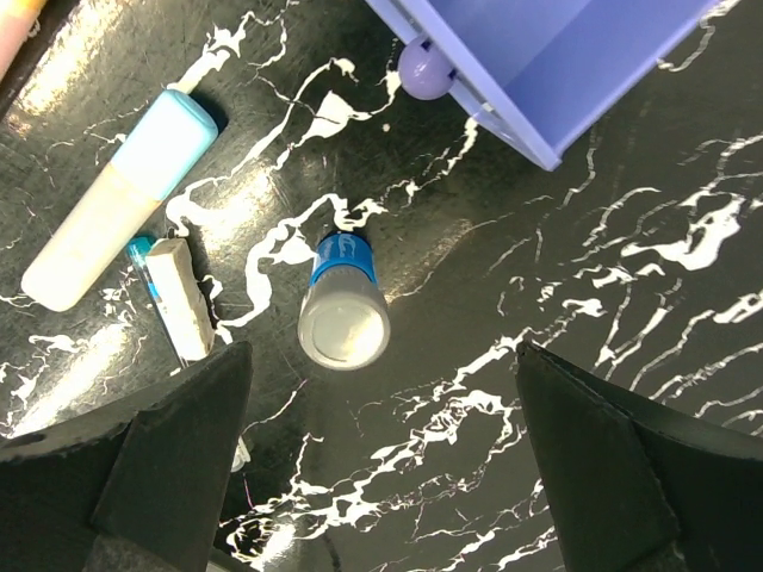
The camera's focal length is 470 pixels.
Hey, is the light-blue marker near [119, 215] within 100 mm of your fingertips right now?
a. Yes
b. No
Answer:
b.
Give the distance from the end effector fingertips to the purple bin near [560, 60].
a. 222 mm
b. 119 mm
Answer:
b.
